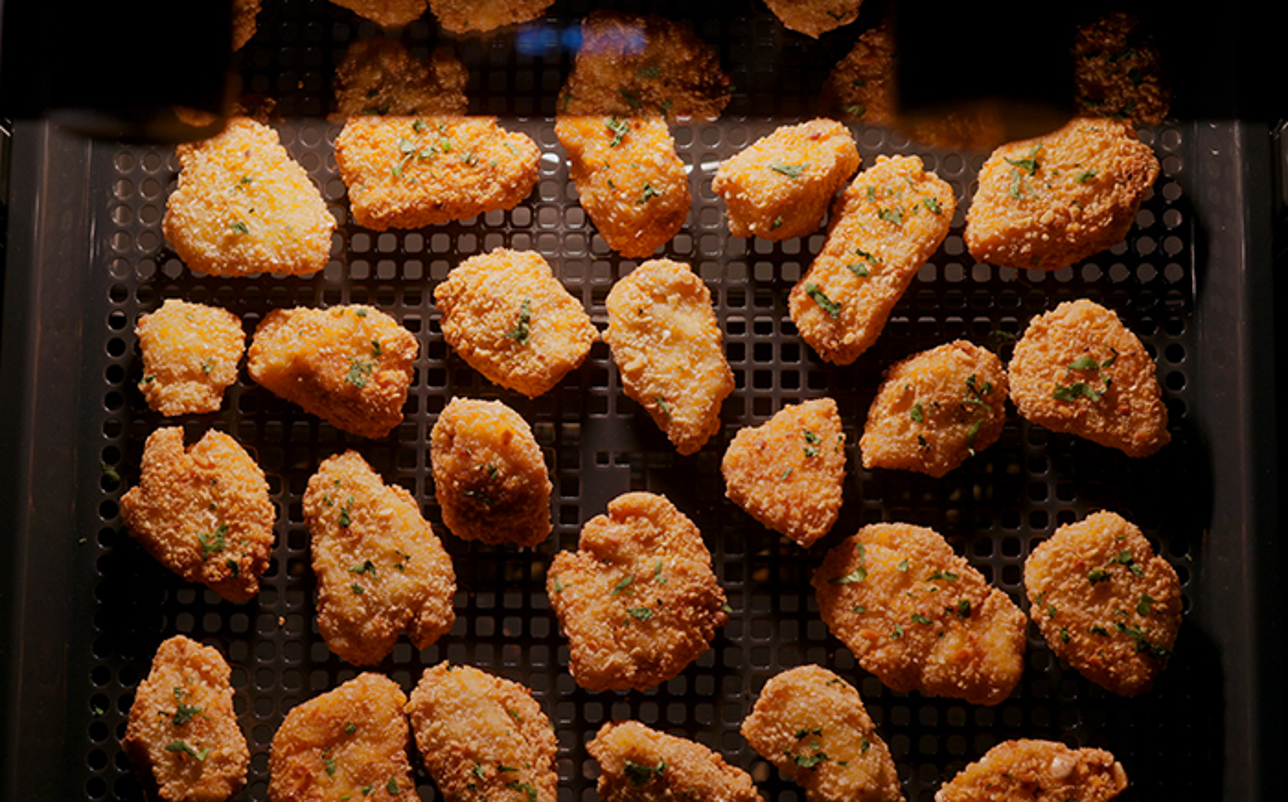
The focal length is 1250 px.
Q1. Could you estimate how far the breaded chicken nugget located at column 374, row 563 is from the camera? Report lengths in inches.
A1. Seen from the camera, the breaded chicken nugget located at column 374, row 563 lies at a depth of 12.9 in.

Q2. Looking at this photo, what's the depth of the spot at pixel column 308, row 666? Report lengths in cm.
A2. From where the picture was taken, the spot at pixel column 308, row 666 is about 33.4 cm away.

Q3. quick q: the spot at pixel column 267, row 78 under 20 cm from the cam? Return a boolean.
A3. false

